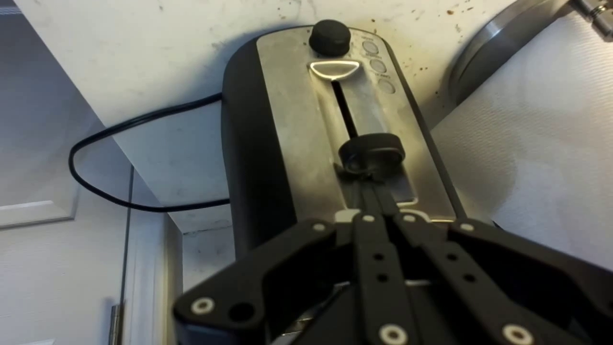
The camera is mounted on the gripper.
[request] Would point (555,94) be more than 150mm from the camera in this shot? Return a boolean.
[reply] true
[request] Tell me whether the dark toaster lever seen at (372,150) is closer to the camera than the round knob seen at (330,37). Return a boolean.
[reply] true
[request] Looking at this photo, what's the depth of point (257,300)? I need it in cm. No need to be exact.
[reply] Estimated at 9cm.
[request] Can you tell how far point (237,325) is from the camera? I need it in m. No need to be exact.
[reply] The camera is 0.09m from point (237,325).
